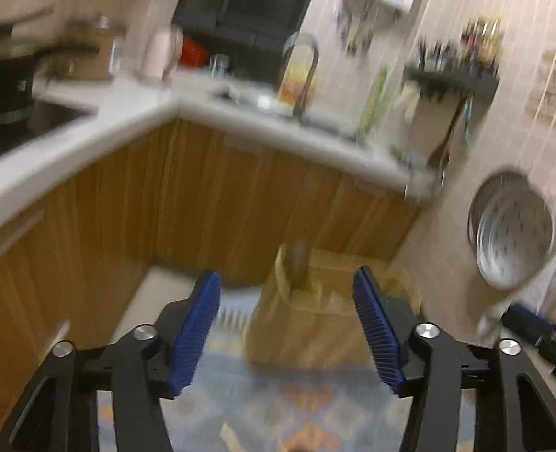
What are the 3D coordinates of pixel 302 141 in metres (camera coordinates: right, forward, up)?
(0.086, 0.991, 0.294)

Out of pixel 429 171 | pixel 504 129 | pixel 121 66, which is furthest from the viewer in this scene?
pixel 121 66

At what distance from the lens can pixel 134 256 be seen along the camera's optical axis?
1.051 metres

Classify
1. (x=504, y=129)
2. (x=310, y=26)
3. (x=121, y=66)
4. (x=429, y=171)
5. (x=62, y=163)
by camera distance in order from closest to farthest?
(x=62, y=163) → (x=504, y=129) → (x=429, y=171) → (x=121, y=66) → (x=310, y=26)

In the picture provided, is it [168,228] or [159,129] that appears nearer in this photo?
[159,129]

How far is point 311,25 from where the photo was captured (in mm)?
1248

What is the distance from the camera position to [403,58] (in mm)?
1281

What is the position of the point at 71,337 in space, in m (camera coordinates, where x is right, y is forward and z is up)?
(-0.563, 0.616, -0.317)

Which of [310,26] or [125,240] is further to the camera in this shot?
[310,26]

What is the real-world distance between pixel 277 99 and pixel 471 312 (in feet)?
4.262

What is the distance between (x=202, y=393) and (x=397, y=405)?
11.08 inches

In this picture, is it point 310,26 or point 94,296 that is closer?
point 94,296

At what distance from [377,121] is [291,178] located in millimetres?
676

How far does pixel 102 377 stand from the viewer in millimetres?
64

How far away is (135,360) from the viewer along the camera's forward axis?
66 millimetres

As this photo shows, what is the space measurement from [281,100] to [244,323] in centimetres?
126.5

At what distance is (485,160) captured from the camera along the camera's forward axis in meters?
0.782

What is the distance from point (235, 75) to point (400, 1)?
0.967 metres

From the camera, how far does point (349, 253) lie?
1.256m

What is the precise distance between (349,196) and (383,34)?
36.38 inches

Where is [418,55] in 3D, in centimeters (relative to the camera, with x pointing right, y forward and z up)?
(64.3, 107.0, 76.7)

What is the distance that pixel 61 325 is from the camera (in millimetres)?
560

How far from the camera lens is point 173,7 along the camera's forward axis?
3.884 feet
